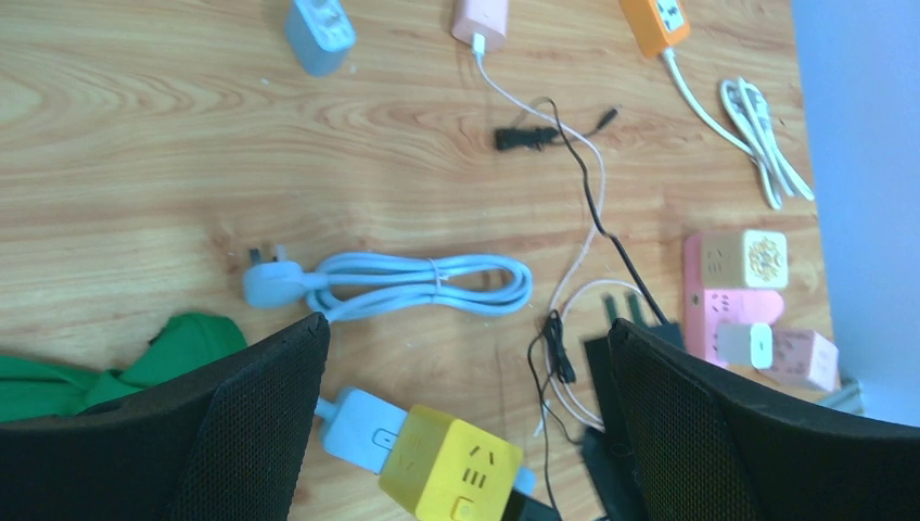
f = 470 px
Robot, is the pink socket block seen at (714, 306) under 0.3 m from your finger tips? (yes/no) no
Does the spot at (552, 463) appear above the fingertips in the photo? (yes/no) no
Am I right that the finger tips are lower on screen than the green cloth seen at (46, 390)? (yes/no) no
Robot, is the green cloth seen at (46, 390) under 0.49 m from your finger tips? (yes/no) yes
